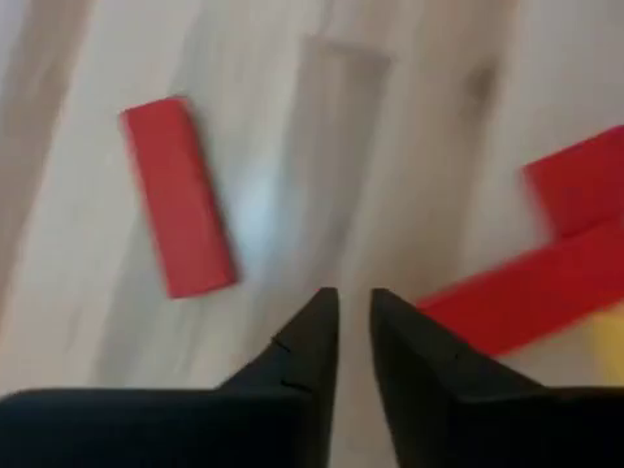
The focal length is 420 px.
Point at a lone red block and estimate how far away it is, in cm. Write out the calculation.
Pixel: (178, 195)
Opposite edges: (154, 102), (205, 293)
Size in pixels = sqrt((205 - 154)**2 + (293 - 102)**2) = 198 px
Physical size ~ 7.4 cm
Distance from the camera = focal length * physical size / size in pixels = 420 * 7.4 / 198 = 15.7 cm
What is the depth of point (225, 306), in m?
0.167
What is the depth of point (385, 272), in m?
0.166
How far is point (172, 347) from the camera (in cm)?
16.7
